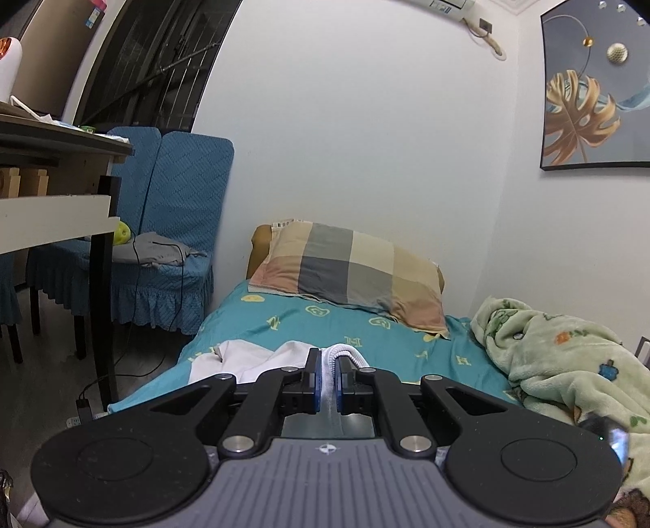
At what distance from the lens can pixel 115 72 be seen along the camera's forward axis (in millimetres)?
1120

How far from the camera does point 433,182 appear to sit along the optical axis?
1.327 m

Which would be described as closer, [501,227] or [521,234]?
[521,234]

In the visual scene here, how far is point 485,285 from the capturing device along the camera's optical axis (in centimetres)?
140.9

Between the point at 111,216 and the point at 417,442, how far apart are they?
761 mm

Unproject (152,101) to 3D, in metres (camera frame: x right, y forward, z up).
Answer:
(-0.938, 1.212, 0.980)

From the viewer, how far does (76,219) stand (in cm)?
44.5

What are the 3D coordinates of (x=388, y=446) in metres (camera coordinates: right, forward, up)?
(0.014, 0.061, -0.036)

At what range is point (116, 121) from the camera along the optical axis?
3.947ft

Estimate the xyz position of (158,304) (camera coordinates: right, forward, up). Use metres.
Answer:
(-0.570, 0.914, -0.069)

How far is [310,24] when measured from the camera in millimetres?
1086

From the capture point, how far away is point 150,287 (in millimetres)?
884

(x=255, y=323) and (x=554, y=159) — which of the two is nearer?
(x=255, y=323)

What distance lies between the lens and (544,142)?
997mm

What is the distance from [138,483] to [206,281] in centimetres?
106.9

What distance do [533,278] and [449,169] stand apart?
0.648m

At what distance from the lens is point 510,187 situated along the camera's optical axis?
4.238 feet

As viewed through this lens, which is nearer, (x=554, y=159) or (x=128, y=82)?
(x=554, y=159)

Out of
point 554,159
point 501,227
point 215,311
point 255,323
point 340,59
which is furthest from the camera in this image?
point 501,227

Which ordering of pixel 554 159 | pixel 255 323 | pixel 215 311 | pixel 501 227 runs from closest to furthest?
1. pixel 255 323
2. pixel 215 311
3. pixel 554 159
4. pixel 501 227

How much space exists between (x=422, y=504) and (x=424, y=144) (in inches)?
58.66

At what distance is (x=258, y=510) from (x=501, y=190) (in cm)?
169.3

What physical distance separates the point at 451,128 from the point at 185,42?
4.958 ft
